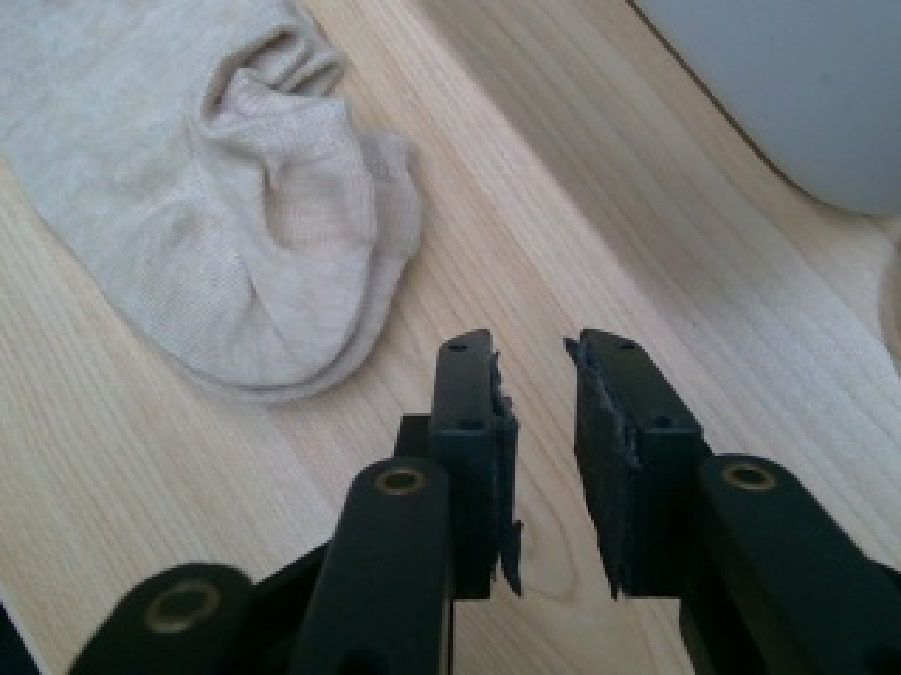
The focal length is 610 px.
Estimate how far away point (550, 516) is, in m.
0.148
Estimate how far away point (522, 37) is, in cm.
16.3
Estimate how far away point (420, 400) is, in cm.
15.3
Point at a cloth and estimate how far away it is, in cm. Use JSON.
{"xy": [229, 206], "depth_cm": 16.2}
